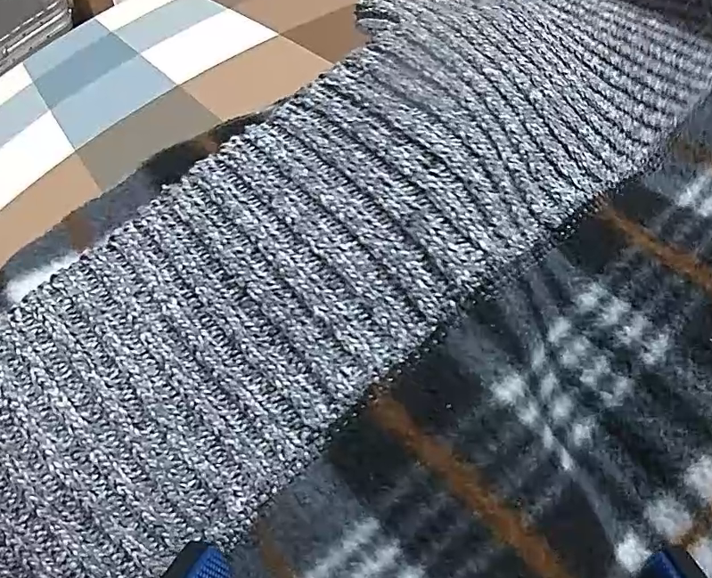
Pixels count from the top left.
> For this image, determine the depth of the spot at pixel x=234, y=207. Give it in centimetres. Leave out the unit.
12.5
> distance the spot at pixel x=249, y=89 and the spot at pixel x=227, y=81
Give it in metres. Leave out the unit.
0.017
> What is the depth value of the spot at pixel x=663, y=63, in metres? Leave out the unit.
0.148
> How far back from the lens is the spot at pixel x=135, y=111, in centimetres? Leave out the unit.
25.7
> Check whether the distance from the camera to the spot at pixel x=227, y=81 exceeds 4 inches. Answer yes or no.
Yes.
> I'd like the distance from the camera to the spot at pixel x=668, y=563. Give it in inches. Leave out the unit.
3.2
